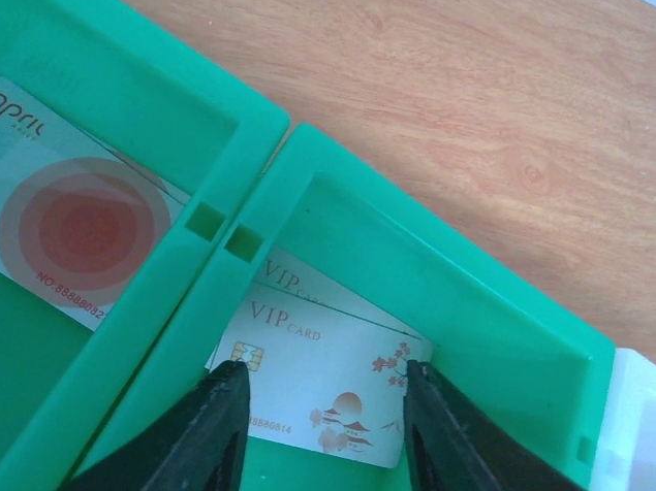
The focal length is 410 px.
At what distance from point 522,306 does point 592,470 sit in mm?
50

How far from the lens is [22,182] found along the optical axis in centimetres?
14.1

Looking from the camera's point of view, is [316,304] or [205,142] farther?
[316,304]

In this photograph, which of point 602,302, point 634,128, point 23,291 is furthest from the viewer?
point 634,128

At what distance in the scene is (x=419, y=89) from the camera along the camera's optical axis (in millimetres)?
221

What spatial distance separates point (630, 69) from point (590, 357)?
0.278m

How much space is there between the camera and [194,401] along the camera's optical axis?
0.073 metres

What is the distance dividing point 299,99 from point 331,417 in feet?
0.471

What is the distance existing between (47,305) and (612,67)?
0.369 meters

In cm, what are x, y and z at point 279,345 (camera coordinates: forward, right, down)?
(16.1, -1.9, 4.0)

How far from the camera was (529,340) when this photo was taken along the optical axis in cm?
13.4

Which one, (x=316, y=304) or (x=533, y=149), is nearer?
(x=316, y=304)

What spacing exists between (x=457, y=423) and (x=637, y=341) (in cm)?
24.6

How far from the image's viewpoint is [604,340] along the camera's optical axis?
0.417ft

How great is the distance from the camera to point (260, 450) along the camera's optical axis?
155mm

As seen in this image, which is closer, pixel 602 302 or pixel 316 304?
pixel 316 304

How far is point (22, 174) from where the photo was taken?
0.141 m

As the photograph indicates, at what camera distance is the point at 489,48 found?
24.7 centimetres

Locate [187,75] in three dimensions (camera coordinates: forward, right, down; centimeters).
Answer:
(9.7, -3.4, -4.2)

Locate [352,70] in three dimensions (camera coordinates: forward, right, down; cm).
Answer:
(20.7, 1.3, -9.0)

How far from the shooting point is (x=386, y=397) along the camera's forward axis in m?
0.172

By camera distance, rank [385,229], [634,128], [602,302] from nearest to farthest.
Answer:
[385,229] < [602,302] < [634,128]

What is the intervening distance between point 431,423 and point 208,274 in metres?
0.055
